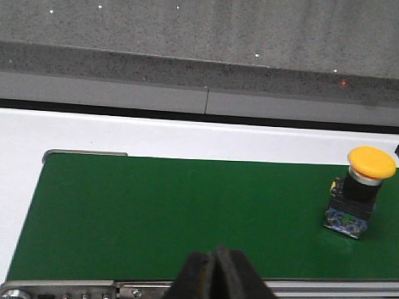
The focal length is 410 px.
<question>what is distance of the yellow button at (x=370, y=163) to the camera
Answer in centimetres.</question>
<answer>Depth: 33.5 cm.</answer>
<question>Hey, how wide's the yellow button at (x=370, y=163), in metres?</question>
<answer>Around 0.037 m, I'd say.</answer>
